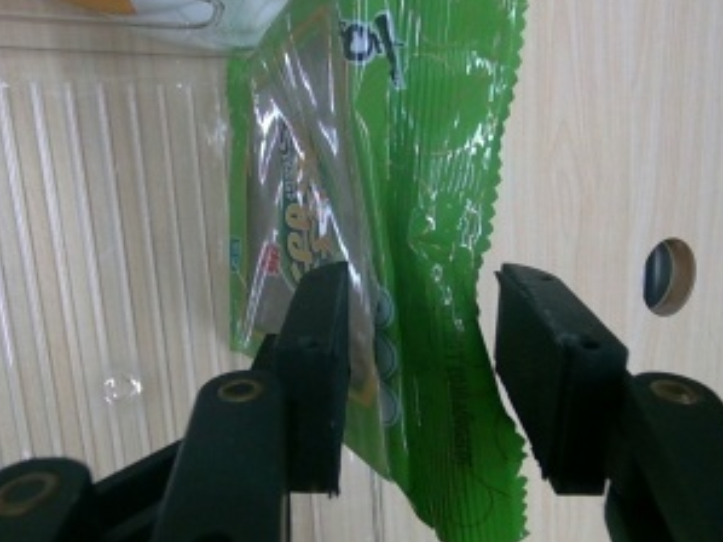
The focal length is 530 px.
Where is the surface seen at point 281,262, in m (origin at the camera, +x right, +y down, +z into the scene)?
(-0.023, -0.002, 0.156)

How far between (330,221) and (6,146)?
0.153 metres

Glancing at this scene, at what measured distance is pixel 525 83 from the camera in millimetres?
265

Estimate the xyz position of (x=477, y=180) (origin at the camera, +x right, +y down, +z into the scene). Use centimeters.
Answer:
(1.7, -1.3, 7.6)

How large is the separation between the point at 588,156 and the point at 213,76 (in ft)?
0.654

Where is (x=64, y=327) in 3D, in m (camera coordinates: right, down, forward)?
(-0.113, 0.022, 0.202)

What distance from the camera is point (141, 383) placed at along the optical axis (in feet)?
0.705

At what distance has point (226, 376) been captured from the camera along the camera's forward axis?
0.072 meters

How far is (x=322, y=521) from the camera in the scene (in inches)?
9.96

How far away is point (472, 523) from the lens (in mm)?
78

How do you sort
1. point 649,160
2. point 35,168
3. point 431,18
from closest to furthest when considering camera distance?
point 431,18, point 35,168, point 649,160

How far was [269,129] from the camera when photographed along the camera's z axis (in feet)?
0.475

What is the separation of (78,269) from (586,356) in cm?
19.1

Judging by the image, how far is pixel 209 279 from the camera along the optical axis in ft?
0.720

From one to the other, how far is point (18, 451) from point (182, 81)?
0.506 ft

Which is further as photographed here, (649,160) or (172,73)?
(649,160)

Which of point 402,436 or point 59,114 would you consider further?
point 59,114

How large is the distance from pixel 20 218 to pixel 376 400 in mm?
170

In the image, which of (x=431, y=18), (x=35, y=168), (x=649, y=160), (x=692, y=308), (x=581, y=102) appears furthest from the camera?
(x=692, y=308)

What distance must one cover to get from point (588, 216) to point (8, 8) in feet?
0.912

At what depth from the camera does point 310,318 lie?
7.9 centimetres

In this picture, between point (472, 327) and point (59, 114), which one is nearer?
point (472, 327)

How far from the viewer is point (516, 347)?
0.090m
